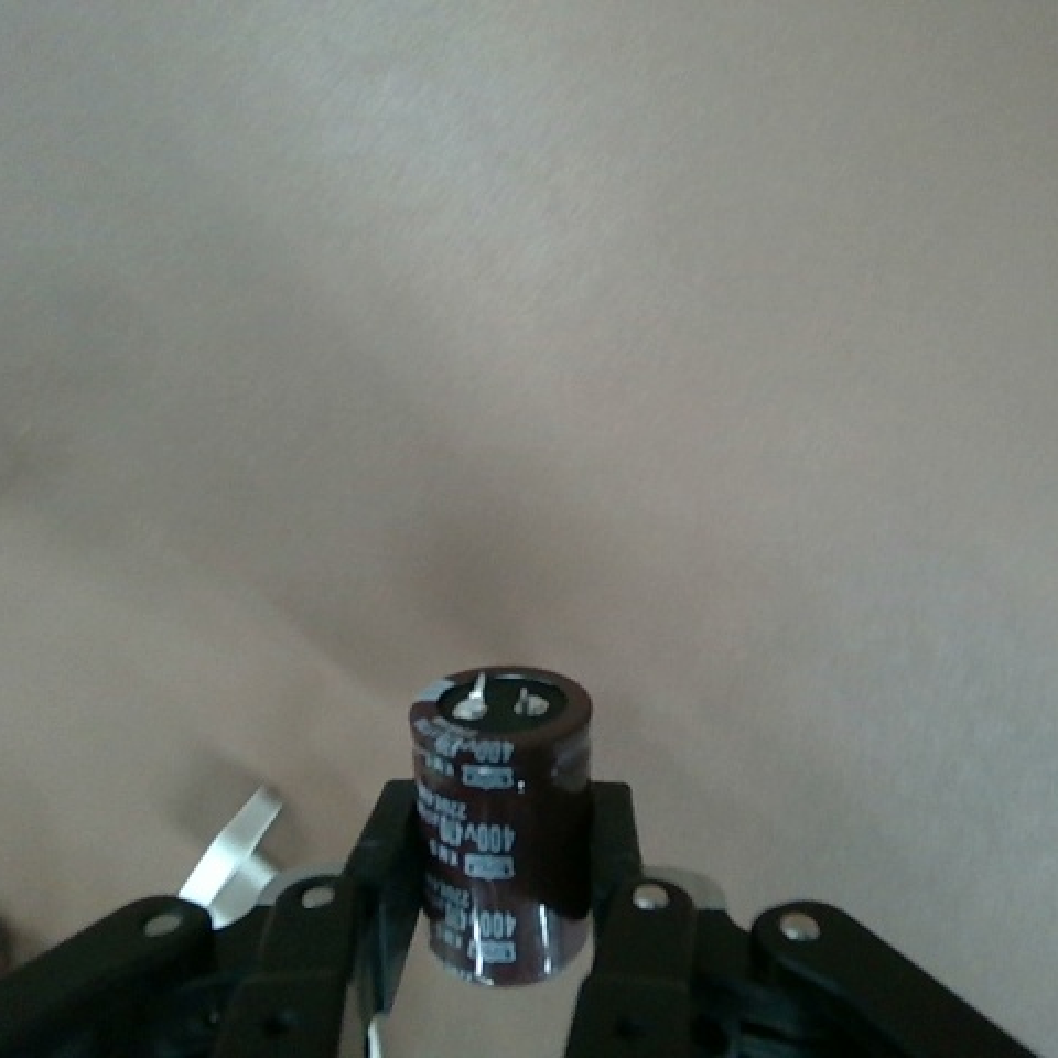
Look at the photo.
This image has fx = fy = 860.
In this image, is the dark brown capacitor narrower than 4.4 cm? Yes
What's the depth of the dark brown capacitor in this frame? 13.1 cm
The dark brown capacitor — real length? 5.2 cm
